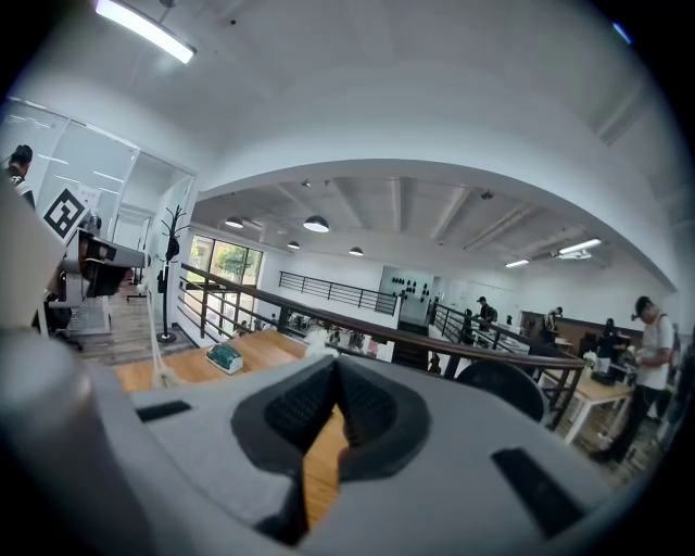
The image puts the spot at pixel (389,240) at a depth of 6.03 m.
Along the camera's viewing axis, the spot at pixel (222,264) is 5.61 m out.
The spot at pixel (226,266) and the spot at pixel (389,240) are 6.48 m apart.
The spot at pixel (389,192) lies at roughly 3.74 m from the camera.
